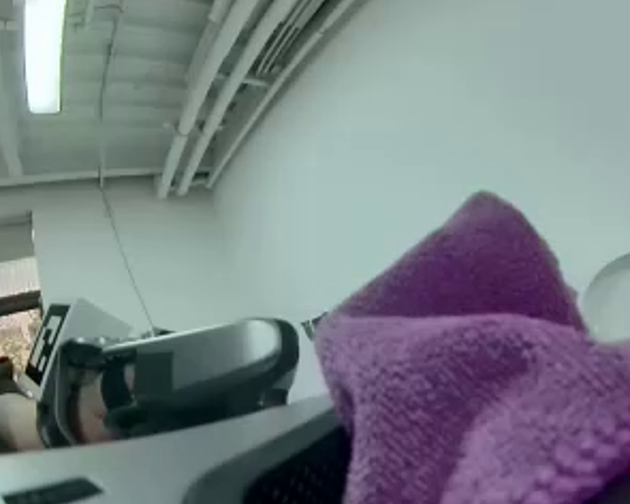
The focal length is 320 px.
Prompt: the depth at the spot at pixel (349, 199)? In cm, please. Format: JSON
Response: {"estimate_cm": 162.2}

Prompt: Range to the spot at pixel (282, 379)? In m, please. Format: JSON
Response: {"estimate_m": 0.139}

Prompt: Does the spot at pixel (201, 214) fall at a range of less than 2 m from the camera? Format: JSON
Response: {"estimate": false}

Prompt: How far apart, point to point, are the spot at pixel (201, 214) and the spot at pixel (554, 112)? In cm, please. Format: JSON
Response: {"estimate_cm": 274.7}

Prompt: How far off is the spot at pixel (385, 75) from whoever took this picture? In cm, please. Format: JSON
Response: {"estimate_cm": 130.7}

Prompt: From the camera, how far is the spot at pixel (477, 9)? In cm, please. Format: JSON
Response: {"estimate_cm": 91.6}

